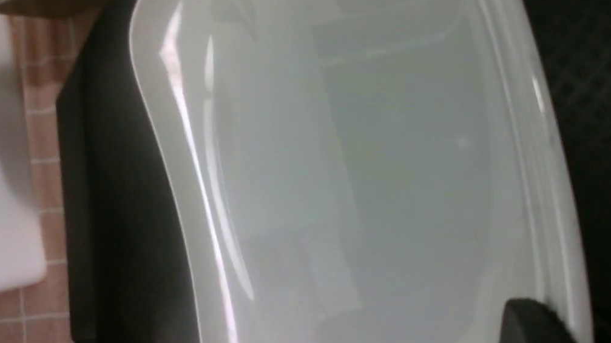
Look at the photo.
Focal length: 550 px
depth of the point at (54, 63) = 459 millimeters
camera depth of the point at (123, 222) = 417 millimeters
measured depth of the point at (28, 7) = 400 millimeters
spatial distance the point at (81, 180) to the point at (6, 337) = 172 millimeters
